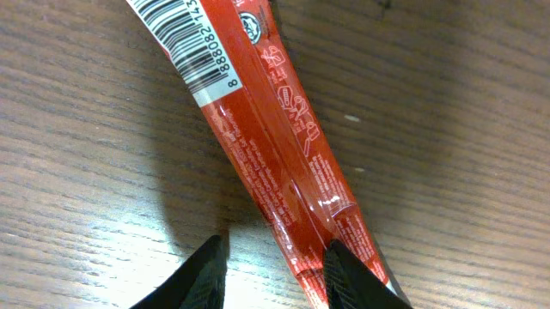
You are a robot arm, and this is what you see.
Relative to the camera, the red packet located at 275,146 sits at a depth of 8 cm.
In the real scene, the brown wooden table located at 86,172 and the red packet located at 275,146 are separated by 6 cm, point to point.
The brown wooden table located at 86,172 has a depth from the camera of 9 cm.
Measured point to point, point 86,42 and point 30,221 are 6 cm apart.
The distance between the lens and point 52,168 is 9 cm.
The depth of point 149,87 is 8 cm.
